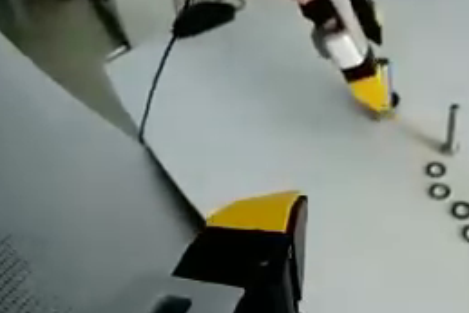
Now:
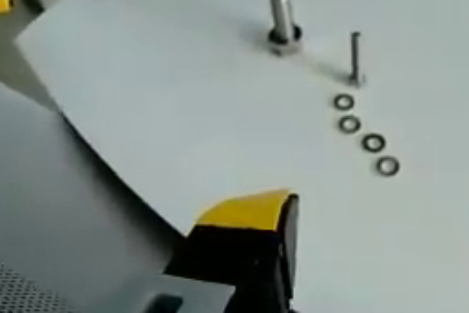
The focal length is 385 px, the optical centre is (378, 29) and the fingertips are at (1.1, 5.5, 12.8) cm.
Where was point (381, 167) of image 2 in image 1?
[466, 234]
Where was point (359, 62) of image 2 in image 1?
[454, 132]
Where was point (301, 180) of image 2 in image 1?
[383, 239]
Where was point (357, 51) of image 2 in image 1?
[454, 122]
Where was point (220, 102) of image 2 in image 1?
[313, 159]
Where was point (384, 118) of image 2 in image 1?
out of view
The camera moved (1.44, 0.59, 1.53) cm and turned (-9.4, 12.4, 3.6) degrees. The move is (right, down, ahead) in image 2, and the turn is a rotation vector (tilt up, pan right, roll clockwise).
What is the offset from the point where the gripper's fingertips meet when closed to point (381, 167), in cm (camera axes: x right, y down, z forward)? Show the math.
Same point in image 1: (466, 234)
Lens distortion: too large to triangulate
Depth ≈ 29.0 cm
Right of the camera ≈ 0.2 cm
Down from the camera ≈ 10.9 cm
From the fingertips = (right, down, depth) − fingertips = (0.2, 10.9, 29.0) − (1.1, 5.5, 12.8) = (-0.9, 5.4, 16.2) cm
Is that point where the fingertips would close? no
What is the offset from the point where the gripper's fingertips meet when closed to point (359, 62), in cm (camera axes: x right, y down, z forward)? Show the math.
Same point in image 1: (454, 132)
Lens distortion: too large to triangulate
Depth ≈ 33.9 cm
Right of the camera = (x − centre x) × depth ÷ focal length = (359 − 378) × 33.9 ÷ 385 = -1.7 cm
Down from the camera = (y − centre y) × depth ÷ focal length = (62 − 29) × 33.9 ÷ 385 = 2.9 cm
From the fingertips = (right, down, depth) − fingertips = (-1.7, 2.9, 33.9) − (1.1, 5.5, 12.8) = (-2.8, -2.6, 21.1) cm
Is that point where the fingertips would close? no
